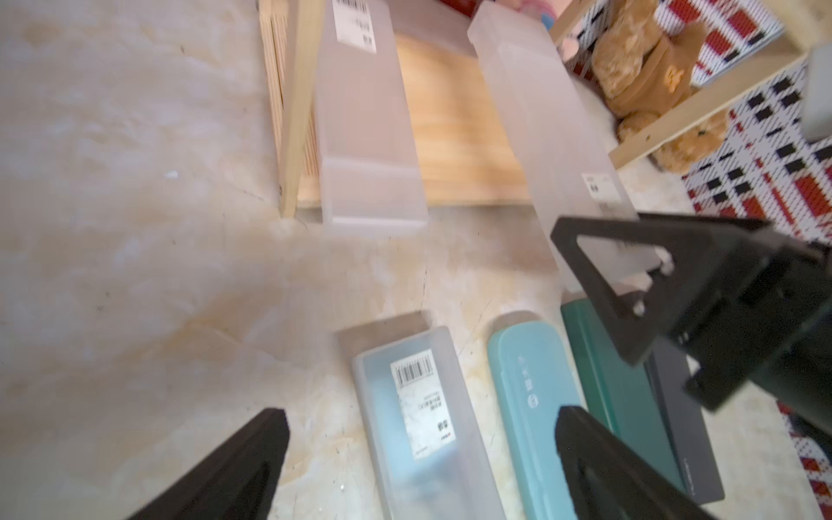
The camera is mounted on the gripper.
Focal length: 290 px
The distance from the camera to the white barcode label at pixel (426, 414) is 18.8 cm.
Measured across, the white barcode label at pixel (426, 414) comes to 3.1 cm.
